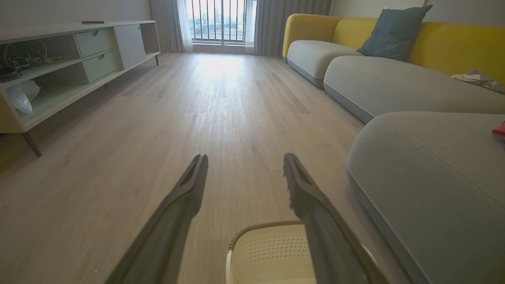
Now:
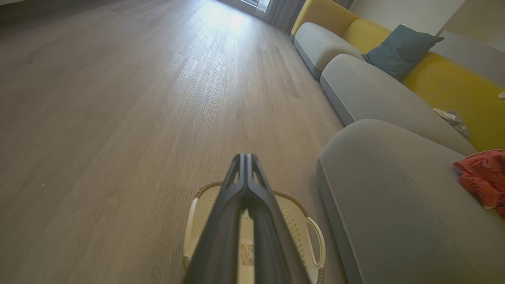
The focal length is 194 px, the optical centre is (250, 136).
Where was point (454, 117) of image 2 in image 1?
[479, 77]
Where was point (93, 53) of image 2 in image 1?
[116, 137]
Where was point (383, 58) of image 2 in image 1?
[379, 46]
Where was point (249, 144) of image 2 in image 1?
[272, 175]
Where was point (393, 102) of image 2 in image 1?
[404, 86]
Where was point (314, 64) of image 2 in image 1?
[313, 75]
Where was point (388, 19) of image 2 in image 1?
[369, 9]
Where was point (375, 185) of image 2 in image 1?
[412, 182]
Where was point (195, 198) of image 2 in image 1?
[229, 251]
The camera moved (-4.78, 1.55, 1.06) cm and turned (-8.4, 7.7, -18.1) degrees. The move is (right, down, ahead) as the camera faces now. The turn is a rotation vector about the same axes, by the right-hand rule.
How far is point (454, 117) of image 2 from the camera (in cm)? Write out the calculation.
In image 1: (479, 77)
Lens distortion: too large to triangulate
Estimated depth ≈ 104.8 cm
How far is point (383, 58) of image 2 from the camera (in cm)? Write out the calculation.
In image 1: (379, 46)
Lens distortion: small
Corrected for the turn = (379, 46) rotated by (8.4, -7.7, 18.1) degrees = (376, 60)
Shift in x = 376 − 383 = -7 px, too small to triangulate
Estimated depth ≈ 156.9 cm
